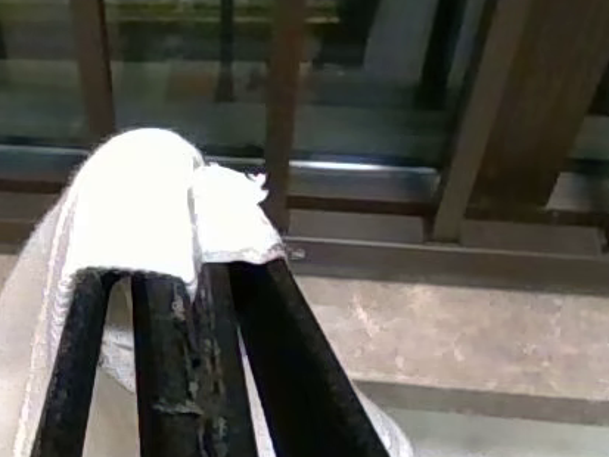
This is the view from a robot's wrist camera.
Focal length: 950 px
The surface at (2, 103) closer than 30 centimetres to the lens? no
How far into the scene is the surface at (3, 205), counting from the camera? about 75.6 centimetres
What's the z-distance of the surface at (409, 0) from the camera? about 63.5 centimetres
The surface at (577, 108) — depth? about 68.2 centimetres
